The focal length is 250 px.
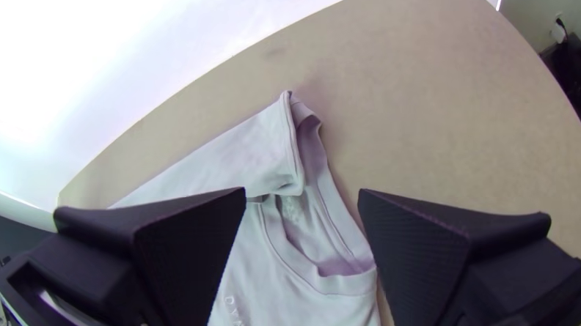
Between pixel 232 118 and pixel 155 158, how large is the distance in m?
0.165

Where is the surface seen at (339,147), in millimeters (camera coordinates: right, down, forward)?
(49, -15, 250)

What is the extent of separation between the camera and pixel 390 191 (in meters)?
0.218

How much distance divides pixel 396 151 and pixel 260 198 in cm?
14.7

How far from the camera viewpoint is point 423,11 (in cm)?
24.4

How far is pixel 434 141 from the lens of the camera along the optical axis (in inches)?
8.26

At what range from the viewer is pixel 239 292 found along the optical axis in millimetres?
252

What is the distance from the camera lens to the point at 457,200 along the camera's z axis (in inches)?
7.42

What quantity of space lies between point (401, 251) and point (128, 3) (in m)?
0.397

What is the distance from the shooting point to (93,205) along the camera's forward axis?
444 mm

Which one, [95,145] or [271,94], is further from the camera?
[95,145]

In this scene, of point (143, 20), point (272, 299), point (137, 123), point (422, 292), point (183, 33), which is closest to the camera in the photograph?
point (422, 292)

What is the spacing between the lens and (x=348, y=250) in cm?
22.0

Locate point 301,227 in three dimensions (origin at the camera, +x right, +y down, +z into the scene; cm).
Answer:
(1.1, 6.4, 24.5)

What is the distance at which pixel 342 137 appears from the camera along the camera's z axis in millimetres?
251

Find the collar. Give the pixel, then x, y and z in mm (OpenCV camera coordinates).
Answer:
[319,274], at (26, 108, 225)

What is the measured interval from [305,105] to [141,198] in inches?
11.24

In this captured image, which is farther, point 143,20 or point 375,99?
point 143,20
